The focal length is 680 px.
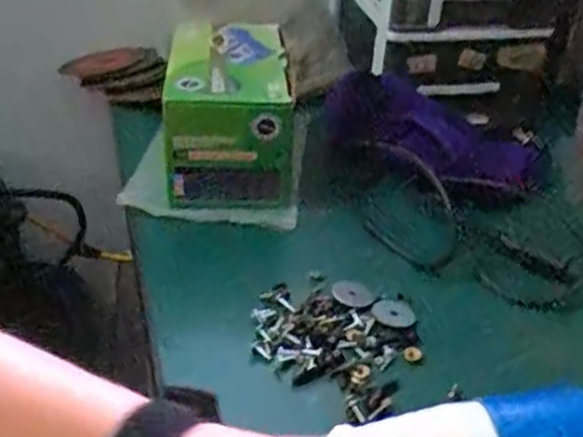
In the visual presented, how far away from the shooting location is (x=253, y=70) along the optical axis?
0.555m

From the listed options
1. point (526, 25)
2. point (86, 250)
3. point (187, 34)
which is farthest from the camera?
point (86, 250)

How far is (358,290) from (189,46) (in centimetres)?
27.0

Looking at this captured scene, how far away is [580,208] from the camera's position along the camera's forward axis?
0.561 meters

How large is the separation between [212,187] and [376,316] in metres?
0.169

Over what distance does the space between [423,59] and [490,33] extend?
0.074m

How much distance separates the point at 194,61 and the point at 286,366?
0.298 m

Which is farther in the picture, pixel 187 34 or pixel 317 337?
pixel 187 34

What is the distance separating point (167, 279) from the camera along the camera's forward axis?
56.9 cm

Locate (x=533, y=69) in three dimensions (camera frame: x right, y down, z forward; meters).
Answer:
(0.239, -0.148, 0.682)

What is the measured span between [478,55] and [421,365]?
1.172 feet

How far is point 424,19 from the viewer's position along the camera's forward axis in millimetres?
645

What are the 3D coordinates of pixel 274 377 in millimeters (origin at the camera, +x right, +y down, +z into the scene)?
(-10, 98, 416)

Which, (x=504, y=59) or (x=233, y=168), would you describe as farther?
(x=504, y=59)

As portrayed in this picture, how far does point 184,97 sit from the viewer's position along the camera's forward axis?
0.515 meters

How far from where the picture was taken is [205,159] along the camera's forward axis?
524 mm

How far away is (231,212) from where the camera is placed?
55.0cm

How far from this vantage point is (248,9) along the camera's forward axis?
2.468 ft

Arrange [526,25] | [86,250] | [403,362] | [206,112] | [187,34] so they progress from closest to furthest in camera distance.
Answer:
[403,362], [206,112], [187,34], [526,25], [86,250]

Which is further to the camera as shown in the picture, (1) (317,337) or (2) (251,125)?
(2) (251,125)

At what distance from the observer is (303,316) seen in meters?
0.452

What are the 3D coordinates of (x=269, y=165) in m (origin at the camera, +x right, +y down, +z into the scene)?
(-0.018, -0.043, 0.541)

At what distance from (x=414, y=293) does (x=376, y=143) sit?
7.14 inches
